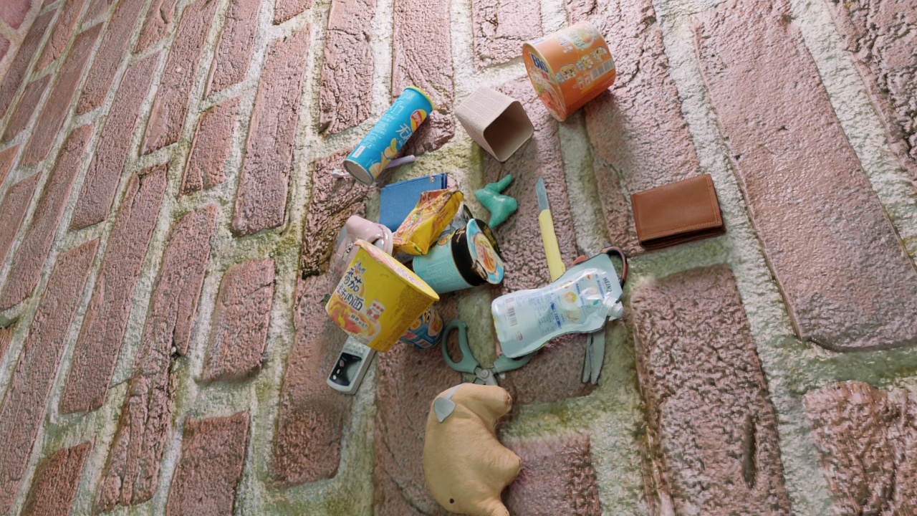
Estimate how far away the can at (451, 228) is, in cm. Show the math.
Edges: (400, 262), (470, 208)
Real span parallel to the image plane ≈ 15.2 cm
Apparent span = √((470 - 400)² + (262 - 208)²) = 88 px
Focal length ≈ 660 px
Depth = focal length · real span / apparent span = 660 · 15.2 / 88 = 114.0 cm
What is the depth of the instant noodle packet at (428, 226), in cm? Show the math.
Edges: (453, 188), (407, 254)
Real span parallel to the image plane ≈ 13.0 cm
Apparent span = √((453 - 407)² + (254 - 188)²) = 80 px
Depth = focal length · real span / apparent span = 660 · 13.0 / 80 = 107.2 cm
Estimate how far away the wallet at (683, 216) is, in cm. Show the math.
Edges: (635, 224), (718, 202)
Real span parallel to the image plane ≈ 12.7 cm
Apparent span = √((718 - 635)² + (224 - 202)²) = 86 px
Depth = focal length · real span / apparent span = 660 · 12.7 / 86 = 97.5 cm
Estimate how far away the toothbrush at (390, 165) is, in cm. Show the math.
Edges: (331, 175), (415, 159)
Real span parallel to the image plane ≈ 17.2 cm
Apparent span = √((415 - 331)² + (175 - 159)²) = 86 px
Depth = focal length · real span / apparent span = 660 · 17.2 / 86 = 132.0 cm
